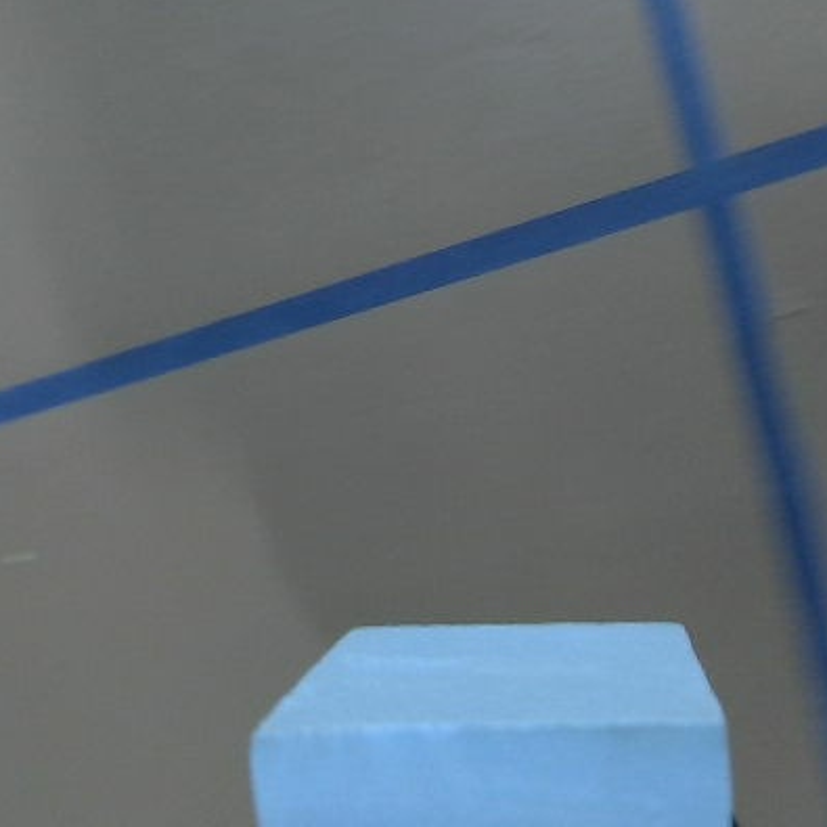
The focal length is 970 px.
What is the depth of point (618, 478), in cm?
25.5
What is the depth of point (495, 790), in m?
0.116
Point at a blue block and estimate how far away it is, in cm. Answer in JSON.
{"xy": [438, 723], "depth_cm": 11.9}
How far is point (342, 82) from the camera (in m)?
0.274
